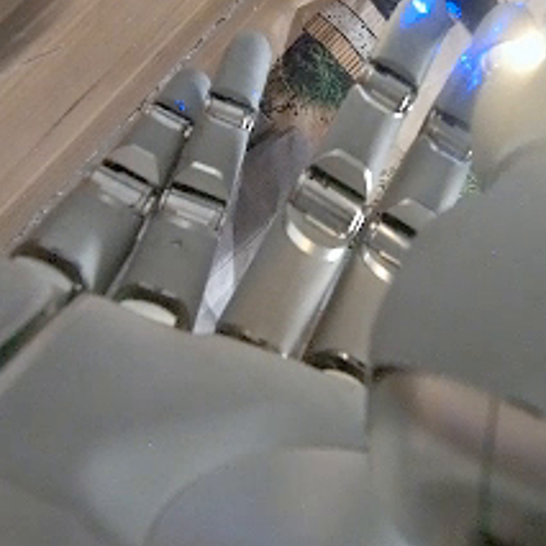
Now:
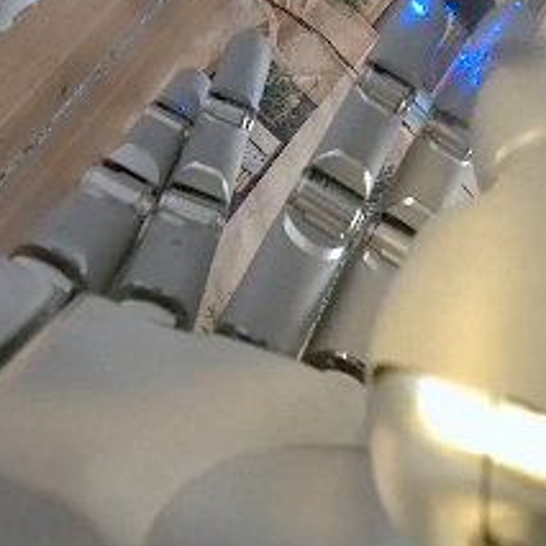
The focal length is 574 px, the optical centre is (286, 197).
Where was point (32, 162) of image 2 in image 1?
[216, 35]
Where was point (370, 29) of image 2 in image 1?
out of view
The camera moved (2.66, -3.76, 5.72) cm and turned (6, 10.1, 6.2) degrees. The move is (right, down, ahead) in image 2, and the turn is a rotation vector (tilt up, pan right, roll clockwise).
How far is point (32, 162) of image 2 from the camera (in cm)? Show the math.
Same point in image 1: (216, 35)
Lens distortion: small, but non-square pixels can throw off triangulation
Depth ≈ 37.7 cm
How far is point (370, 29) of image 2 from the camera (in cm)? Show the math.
Same point in image 1: out of view, so can't triangulate
Depth ≈ 81.9 cm
